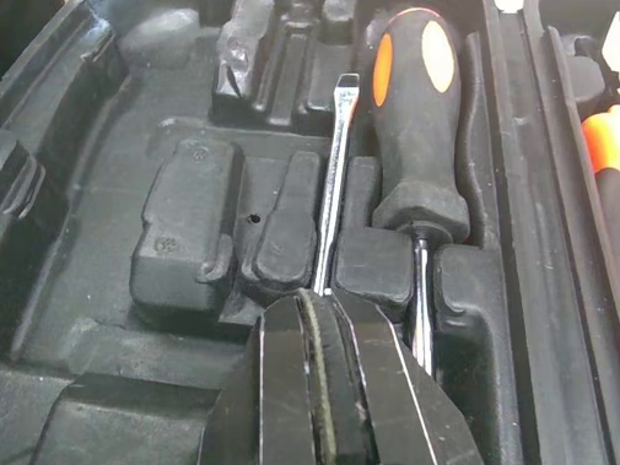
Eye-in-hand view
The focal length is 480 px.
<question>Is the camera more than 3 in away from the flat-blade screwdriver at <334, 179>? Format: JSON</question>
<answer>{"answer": true}</answer>
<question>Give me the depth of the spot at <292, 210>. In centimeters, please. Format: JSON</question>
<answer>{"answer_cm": 12.8}</answer>
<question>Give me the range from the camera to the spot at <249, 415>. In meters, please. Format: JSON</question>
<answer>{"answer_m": 0.061}</answer>
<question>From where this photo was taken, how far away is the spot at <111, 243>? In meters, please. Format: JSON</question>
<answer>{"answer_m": 0.137}</answer>
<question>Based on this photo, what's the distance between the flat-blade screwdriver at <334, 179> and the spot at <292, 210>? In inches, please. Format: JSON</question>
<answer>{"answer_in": 0.6}</answer>
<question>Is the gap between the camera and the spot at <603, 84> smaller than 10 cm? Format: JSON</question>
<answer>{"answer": false}</answer>
